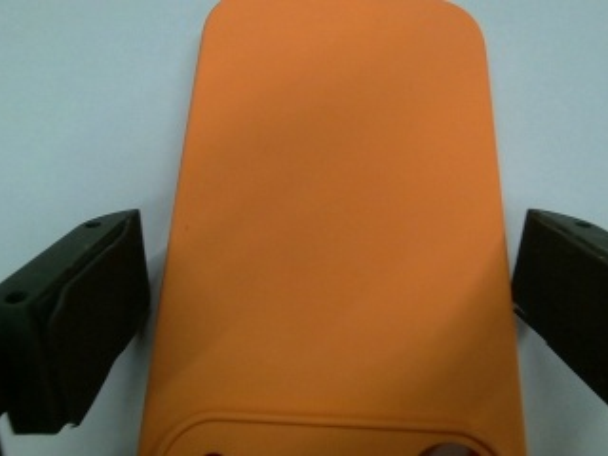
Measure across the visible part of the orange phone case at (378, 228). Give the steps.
Real size: about 6.9 cm
Edges: (171, 228), (502, 228)
Size in the image = 502 - 171 = 331 px
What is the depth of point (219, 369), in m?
0.077
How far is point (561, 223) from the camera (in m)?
0.079
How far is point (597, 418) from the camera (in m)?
0.093
